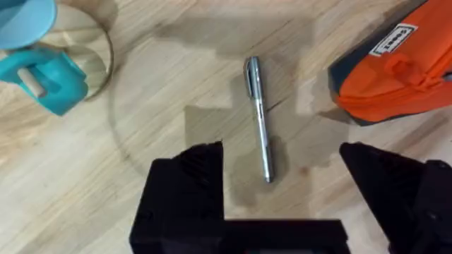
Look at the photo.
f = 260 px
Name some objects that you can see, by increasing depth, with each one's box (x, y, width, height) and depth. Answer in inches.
- teal plastic object: [0, 0, 56, 49]; 6.8 in
- light blue cup: [0, 0, 88, 116]; 6.8 in
- orange pouch: [330, 0, 122, 125]; 8.0 in
- teal plastic object: [0, 48, 88, 68]; 8.1 in
- silver pen: [244, 56, 30, 127]; 10.7 in

